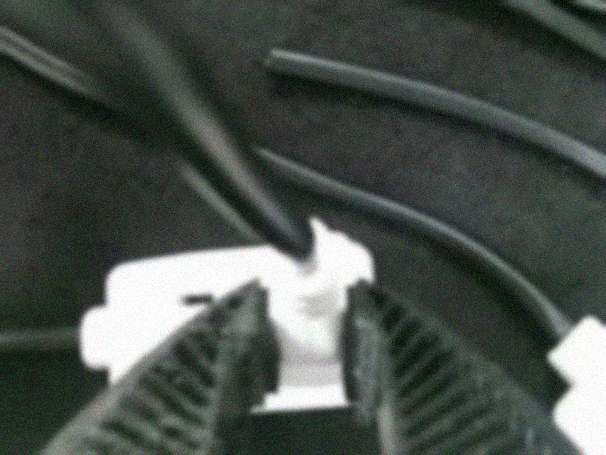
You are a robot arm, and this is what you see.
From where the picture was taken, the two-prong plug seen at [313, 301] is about 125 mm away.
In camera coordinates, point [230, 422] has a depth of 105 mm.
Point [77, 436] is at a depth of 98 mm.
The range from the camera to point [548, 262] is 156 mm.
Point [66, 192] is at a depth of 172 mm.
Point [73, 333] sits 169 mm from the camera.
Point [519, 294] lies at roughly 153 mm from the camera.
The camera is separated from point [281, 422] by 161 mm.
